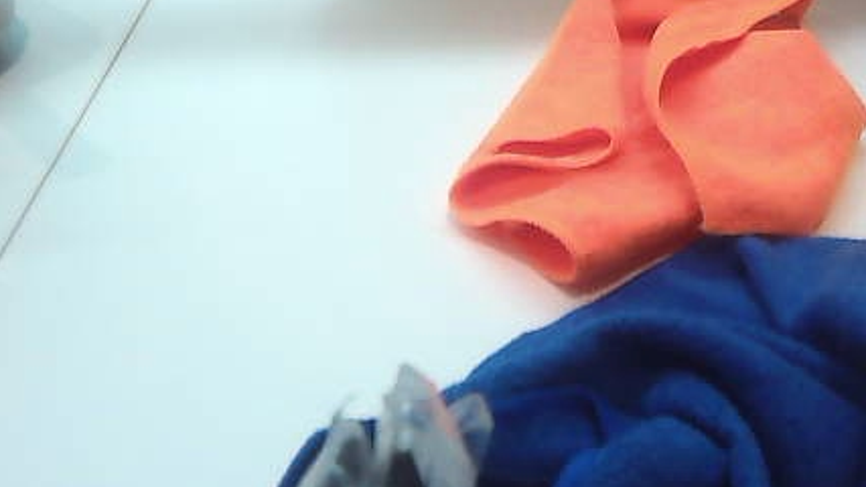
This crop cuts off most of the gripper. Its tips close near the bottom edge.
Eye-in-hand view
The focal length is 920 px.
Question: Is the orange cloth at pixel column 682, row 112 on the left or right of the gripper as seen in the photo?
Answer: right

Question: What forward distance along the tool axis separates the fingertips from the orange cloth?
Answer: 28.7 centimeters

